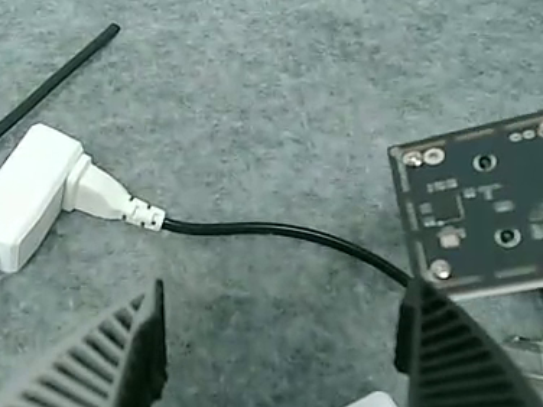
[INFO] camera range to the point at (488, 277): 0.169 m
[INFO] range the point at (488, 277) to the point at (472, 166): 0.031 m
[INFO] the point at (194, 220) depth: 0.255 m
